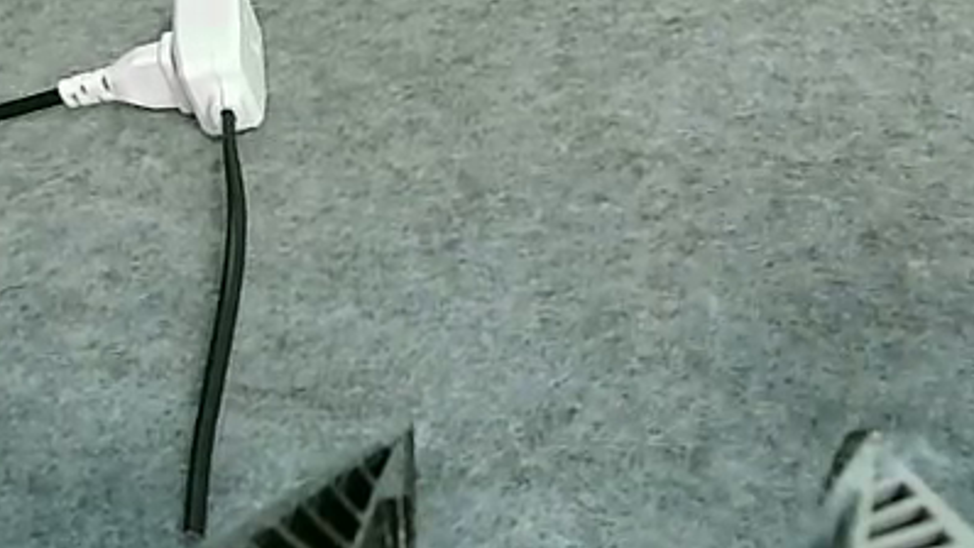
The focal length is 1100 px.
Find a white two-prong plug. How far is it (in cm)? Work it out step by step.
Location: (204, 69)
Edge pixels: (60, 83), (262, 43)
Size in the image = √((262 − 60)² + (83 − 43)²) = 206 px
Physical size ≈ 6.0 cm
Distance from the camera = focal length × physical size / size in the image = 1100 × 6.0 / 206 = 32.0 cm
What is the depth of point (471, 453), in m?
0.250
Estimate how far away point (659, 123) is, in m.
0.320
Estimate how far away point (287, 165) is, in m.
0.317
